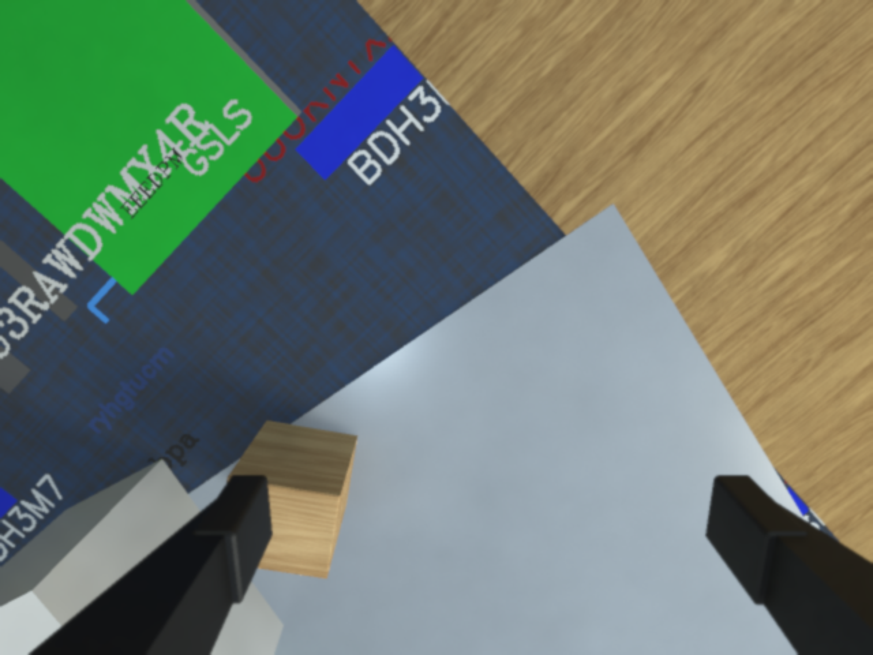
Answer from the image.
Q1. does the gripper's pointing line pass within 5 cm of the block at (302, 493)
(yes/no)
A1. no

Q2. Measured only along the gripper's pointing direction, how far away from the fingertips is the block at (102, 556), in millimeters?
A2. approx. 59 mm

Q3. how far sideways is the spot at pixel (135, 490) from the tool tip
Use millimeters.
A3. left by 127 mm

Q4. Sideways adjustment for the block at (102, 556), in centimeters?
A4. left by 12.3 cm

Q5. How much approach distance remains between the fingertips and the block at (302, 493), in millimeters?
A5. approx. 66 mm

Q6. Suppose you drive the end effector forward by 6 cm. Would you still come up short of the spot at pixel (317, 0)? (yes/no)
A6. yes

